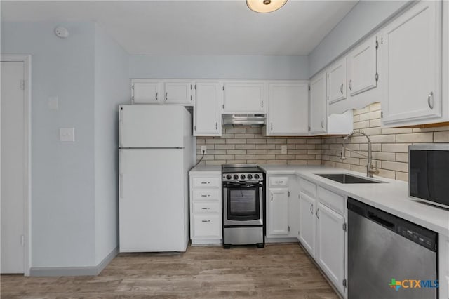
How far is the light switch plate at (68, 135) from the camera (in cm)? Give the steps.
Edge pixels: (59, 134), (75, 134)
Physical size ~ 16.1 cm
Size in pixels = 75 - 59 = 16 px
Focal length ~ 230 px
Distance = focal length * physical size / size in pixels = 230 * 16.1 / 16 = 231.4 cm
